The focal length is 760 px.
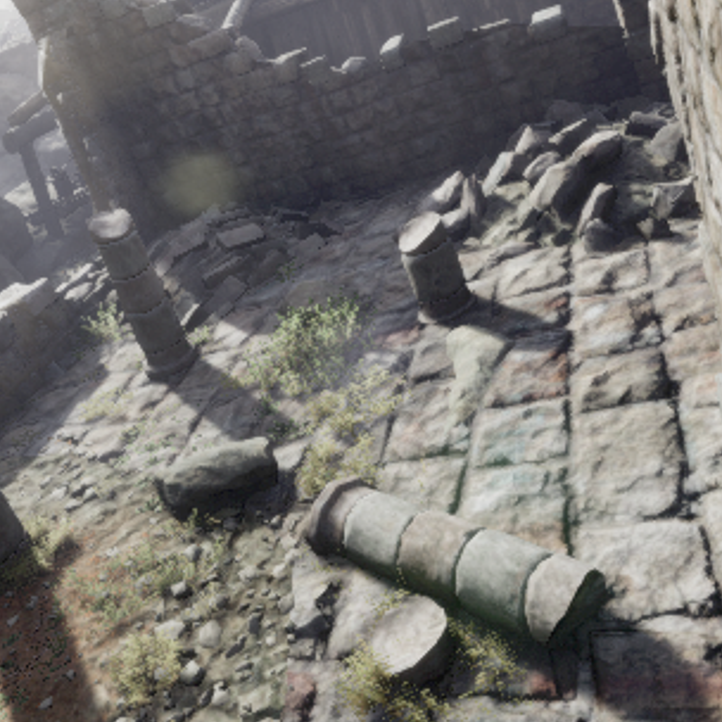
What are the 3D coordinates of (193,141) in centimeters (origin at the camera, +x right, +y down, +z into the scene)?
(-322, -424, 1383)

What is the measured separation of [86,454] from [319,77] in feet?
24.9

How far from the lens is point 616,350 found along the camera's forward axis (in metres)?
7.32

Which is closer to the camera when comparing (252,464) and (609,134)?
(252,464)

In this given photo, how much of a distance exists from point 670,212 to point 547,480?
171 inches

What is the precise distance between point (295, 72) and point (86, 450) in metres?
7.44

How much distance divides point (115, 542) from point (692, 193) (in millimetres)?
7279

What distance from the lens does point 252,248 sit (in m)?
11.9

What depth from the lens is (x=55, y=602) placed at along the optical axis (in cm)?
664

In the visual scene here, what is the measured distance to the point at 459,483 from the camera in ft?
21.4

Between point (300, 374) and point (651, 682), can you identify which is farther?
point (300, 374)

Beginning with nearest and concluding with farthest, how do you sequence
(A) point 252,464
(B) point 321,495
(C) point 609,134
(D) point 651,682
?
(D) point 651,682, (B) point 321,495, (A) point 252,464, (C) point 609,134

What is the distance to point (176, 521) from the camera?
23.2ft

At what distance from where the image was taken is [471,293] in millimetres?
9079

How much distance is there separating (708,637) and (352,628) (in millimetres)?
2210

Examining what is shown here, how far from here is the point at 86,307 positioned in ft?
40.3

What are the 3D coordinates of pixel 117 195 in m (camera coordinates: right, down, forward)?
(-4.52, -3.09, 13.33)

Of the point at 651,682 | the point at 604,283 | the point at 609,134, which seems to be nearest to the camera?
the point at 651,682

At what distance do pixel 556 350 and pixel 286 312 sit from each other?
399cm

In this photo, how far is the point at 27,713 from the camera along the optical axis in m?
5.71

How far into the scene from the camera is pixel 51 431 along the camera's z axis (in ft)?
32.1

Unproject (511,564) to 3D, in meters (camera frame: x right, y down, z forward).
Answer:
(0.90, 1.21, 5.11)

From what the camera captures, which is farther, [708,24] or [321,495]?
[321,495]
